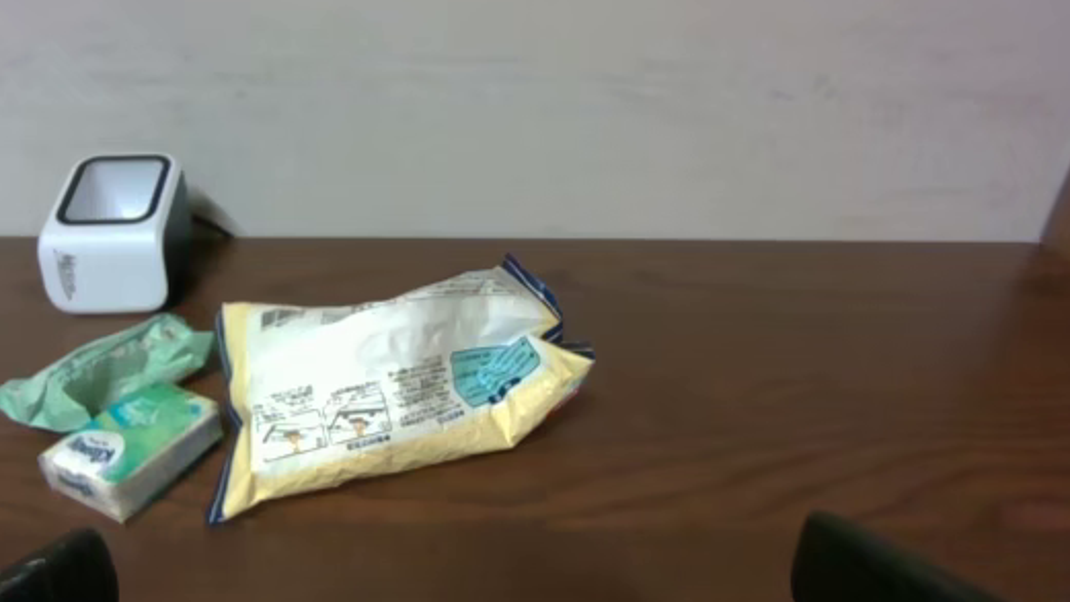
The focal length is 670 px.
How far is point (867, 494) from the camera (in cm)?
32.8
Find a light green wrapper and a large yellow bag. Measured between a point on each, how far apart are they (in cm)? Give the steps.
Light green wrapper: at (153, 352), depth ~ 39.4 cm
Large yellow bag: at (403, 383), depth ~ 33.2 cm
Offset across the image ~ 15.3 cm
Depth offset = 39.4 - 33.2 = 6.2 cm
Distance = sqrt(offset across the image**2 + depth offset**2) = sqrt(15.3**2 + 6.2**2) = 16.5 cm
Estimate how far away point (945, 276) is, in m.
0.54
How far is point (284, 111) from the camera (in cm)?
55.0
